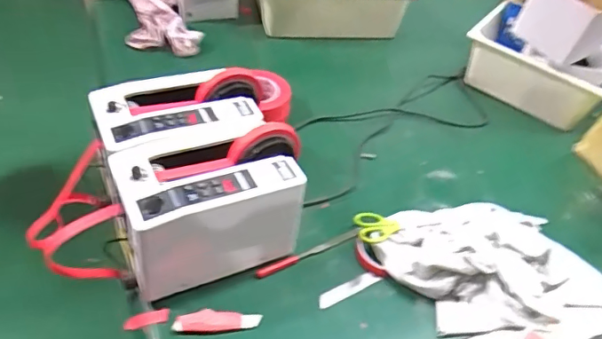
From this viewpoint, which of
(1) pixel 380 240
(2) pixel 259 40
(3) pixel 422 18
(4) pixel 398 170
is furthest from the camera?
(3) pixel 422 18

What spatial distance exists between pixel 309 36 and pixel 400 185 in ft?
1.577

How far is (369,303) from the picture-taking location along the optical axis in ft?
2.183

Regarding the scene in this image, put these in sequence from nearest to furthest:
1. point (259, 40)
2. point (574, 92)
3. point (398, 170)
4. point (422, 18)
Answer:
point (398, 170)
point (574, 92)
point (259, 40)
point (422, 18)

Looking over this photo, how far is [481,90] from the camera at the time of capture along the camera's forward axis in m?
1.062

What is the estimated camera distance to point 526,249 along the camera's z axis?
0.716m

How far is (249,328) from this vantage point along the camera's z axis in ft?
2.014

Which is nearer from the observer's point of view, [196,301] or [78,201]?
[196,301]

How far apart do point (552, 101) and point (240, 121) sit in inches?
25.42

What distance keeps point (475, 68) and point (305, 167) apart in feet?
1.546

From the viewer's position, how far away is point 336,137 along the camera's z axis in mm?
903

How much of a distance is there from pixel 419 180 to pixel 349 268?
0.227 metres

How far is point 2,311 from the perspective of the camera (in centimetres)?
169.7

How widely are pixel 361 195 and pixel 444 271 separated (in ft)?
0.641

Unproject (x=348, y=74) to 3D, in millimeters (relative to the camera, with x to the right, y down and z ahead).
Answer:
(99, -199, 1043)

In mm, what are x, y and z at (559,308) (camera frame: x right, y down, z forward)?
(349, 187, 674)

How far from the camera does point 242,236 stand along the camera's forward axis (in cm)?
63.2

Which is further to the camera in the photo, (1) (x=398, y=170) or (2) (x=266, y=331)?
(1) (x=398, y=170)

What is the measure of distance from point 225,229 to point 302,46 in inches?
23.86

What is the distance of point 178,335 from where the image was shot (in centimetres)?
59.5

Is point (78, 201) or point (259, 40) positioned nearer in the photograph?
point (78, 201)

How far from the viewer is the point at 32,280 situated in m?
1.710

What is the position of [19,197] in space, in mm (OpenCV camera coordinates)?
(-918, 91, 1629)
